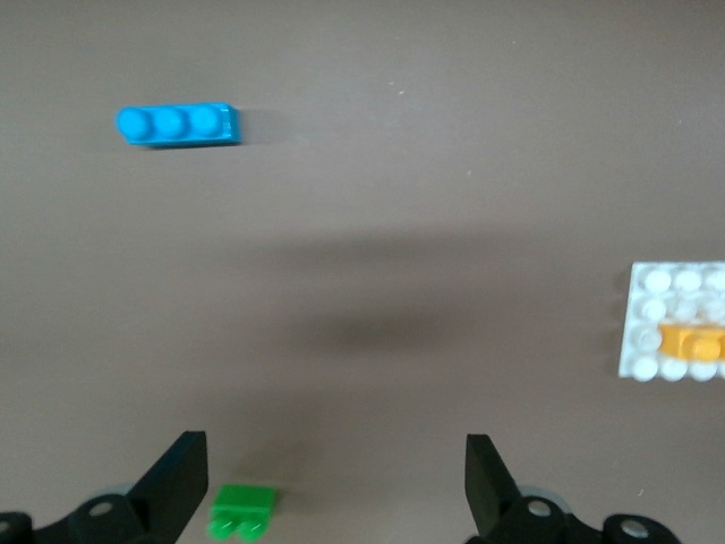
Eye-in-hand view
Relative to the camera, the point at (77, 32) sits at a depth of 41 cm.
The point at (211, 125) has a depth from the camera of 38 cm.
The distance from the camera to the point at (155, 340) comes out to 48 cm.
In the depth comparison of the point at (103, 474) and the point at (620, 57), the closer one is the point at (620, 57).
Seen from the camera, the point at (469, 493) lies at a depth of 15 cm.
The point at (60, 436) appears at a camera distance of 50 cm.
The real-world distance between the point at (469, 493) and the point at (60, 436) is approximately 53 cm.
